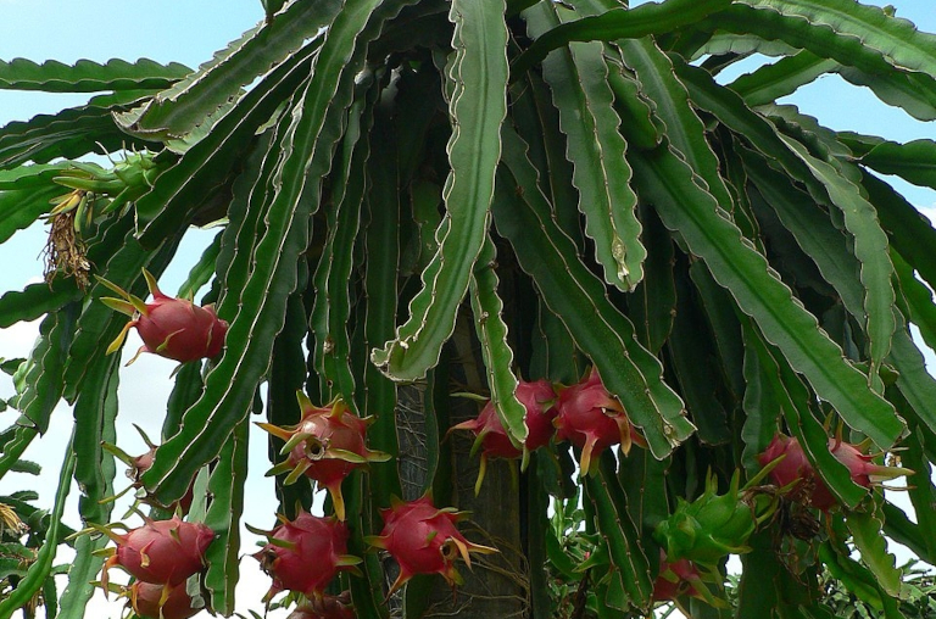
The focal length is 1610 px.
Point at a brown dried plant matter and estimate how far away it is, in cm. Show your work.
Pixel: (66, 251)
Opposite edges: (59, 213), (79, 288)
Size in pixels = √((79 − 59)² + (288 − 213)²) = 78 px
Physical size ≈ 8.5 cm
Depth = focal length × physical size / size in pixels = 1610 × 8.5 / 78 = 175.4 cm
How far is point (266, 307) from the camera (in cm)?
143.8
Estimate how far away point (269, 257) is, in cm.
146.5
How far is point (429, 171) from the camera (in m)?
1.74
